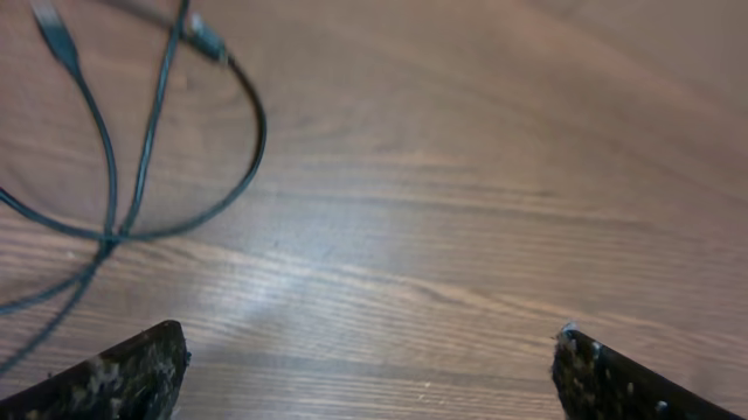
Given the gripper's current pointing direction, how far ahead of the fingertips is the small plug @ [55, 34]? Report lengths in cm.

21.1 centimeters

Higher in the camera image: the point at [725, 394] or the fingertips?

The fingertips

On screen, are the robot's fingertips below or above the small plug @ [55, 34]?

Below

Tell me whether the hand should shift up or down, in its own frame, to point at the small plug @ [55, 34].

Up

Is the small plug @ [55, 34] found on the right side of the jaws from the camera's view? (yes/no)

No

